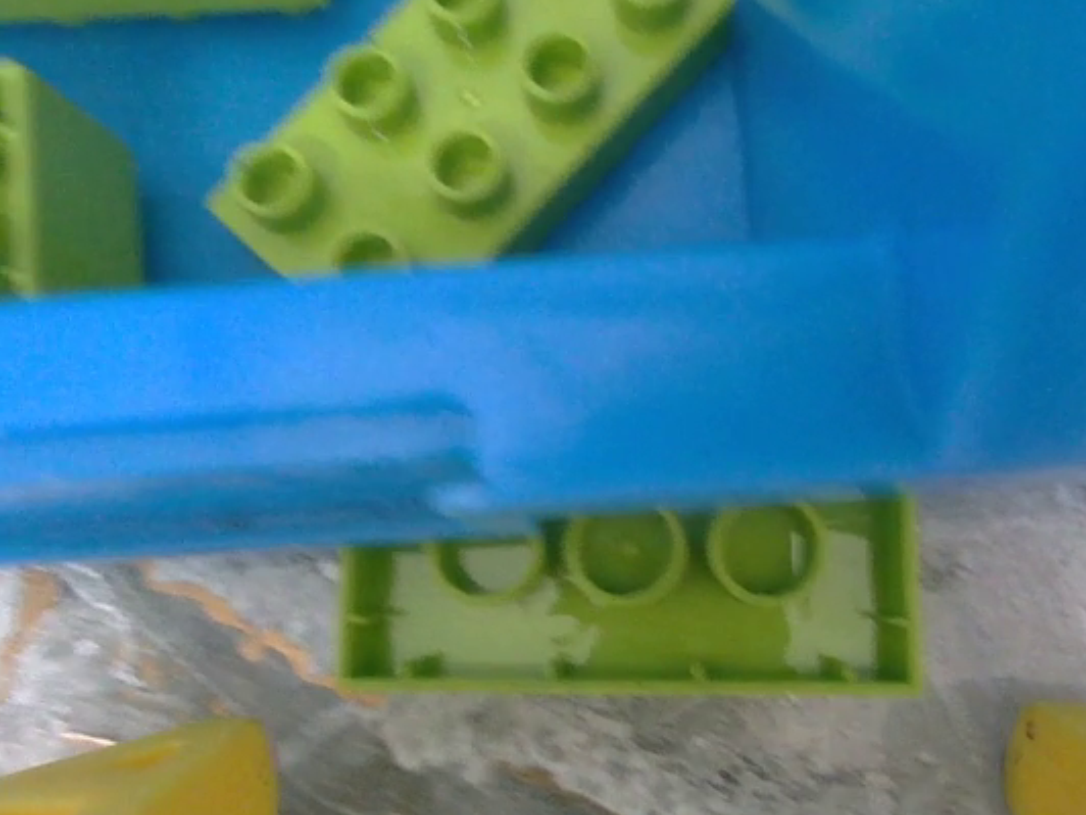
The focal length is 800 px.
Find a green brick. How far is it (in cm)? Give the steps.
Location: (450, 137)
Edges: (388, 19), (573, 201)
Size in pixels = sqrt((573 - 388)**2 + (201 - 19)**2) = 260 px
Real size ~ 3.2 cm
Distance from the camera = focal length * real size / size in pixels = 800 * 3.2 / 260 = 9.8 cm
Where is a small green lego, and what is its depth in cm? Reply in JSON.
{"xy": [54, 174], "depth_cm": 9.1}
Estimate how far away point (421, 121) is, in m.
0.097
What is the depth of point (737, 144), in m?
0.104
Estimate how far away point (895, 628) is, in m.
0.089
